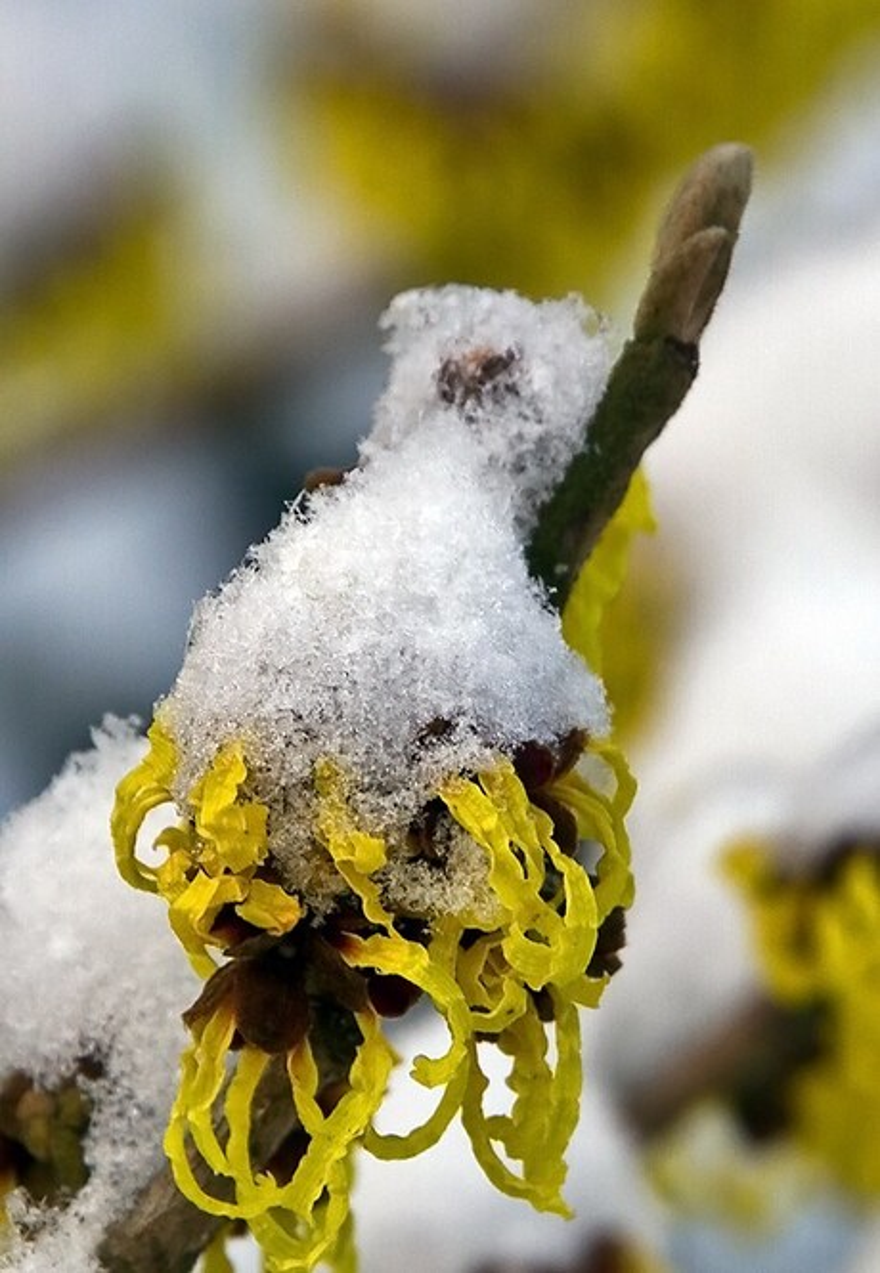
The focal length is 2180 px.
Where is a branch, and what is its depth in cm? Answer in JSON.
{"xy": [551, 559], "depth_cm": 9.5}
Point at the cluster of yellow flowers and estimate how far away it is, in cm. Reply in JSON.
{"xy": [389, 962], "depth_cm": 8.7}
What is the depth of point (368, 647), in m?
0.090
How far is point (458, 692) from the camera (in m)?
0.090
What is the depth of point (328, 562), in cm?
9.2
